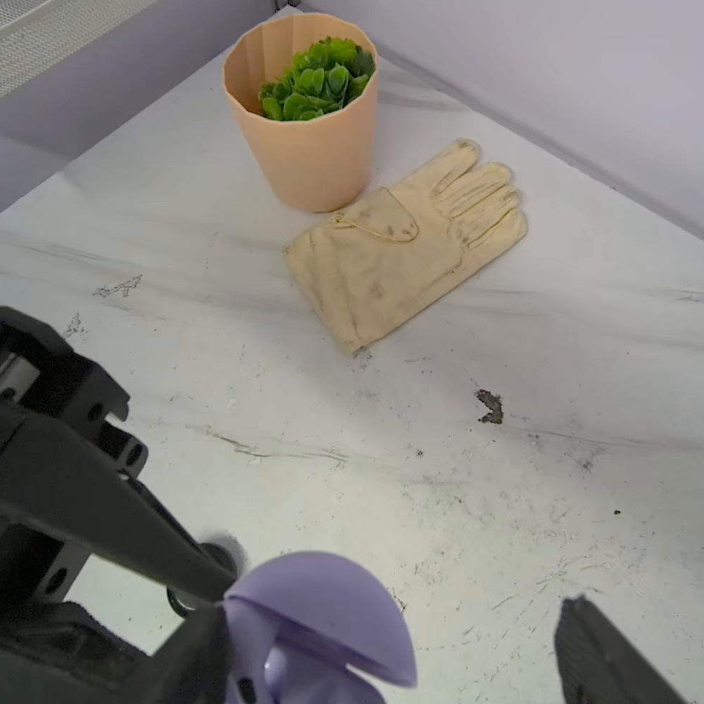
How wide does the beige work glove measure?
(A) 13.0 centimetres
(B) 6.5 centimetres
(A) 13.0 centimetres

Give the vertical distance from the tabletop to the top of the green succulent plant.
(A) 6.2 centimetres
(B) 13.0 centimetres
(B) 13.0 centimetres

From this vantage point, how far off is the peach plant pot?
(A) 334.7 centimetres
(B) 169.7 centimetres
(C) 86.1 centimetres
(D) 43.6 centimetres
(D) 43.6 centimetres

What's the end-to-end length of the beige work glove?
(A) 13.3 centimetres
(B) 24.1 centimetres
(B) 24.1 centimetres

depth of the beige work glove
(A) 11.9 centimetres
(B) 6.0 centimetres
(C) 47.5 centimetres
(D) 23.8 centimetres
(C) 47.5 centimetres

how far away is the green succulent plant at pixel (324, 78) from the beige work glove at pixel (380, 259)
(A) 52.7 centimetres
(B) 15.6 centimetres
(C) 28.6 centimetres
(B) 15.6 centimetres

